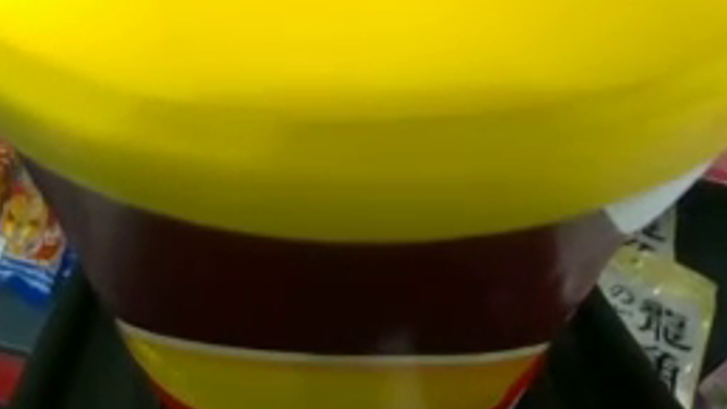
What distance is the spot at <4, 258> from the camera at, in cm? ~64.4 cm
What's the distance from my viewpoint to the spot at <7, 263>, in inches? ~25.3 in
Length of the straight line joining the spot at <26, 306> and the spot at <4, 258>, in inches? ~1.5 in
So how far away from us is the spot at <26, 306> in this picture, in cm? ~65.3 cm
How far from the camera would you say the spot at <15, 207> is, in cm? ~66.7 cm
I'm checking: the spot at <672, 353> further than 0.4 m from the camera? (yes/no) yes
